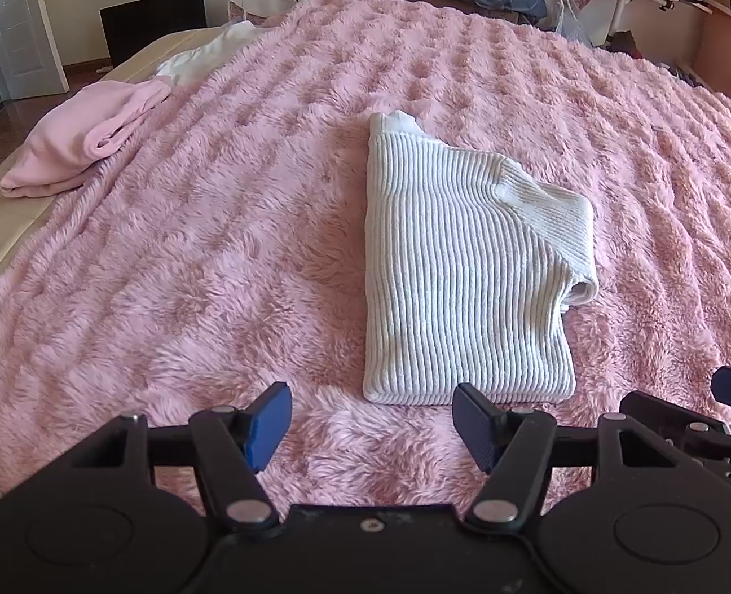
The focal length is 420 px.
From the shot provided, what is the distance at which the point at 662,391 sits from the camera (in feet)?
0.940

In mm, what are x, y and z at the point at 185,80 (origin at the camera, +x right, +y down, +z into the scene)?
(-331, -393, 644)

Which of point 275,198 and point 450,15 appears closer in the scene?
point 275,198

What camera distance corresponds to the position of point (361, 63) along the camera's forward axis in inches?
22.73

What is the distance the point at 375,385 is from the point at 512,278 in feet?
0.434

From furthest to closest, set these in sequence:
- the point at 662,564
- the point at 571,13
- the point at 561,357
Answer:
1. the point at 571,13
2. the point at 561,357
3. the point at 662,564

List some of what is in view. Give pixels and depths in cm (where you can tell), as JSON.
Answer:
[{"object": "pink fluffy blanket", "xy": [192, 259], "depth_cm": 34.5}, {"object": "white garment", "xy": [205, 53], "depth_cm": 73.0}, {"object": "door", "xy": [18, 5]}, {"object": "pink garment", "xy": [79, 141], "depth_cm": 44.5}, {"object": "white ribbed sweater", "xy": [452, 271], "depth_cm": 30.9}]

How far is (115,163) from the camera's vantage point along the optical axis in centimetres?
45.4

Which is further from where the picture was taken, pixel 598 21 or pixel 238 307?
pixel 598 21

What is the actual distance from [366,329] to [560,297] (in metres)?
0.151

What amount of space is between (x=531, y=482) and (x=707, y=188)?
629mm

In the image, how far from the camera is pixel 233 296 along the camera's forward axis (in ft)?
1.069

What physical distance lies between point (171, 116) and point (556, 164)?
52.3 centimetres

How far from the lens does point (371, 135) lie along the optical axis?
0.437 meters

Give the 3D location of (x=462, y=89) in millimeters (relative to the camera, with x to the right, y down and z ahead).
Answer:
(140, -300, 546)

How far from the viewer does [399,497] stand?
0.816 ft

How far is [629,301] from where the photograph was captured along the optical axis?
337 millimetres

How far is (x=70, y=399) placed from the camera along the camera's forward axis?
10.29 inches
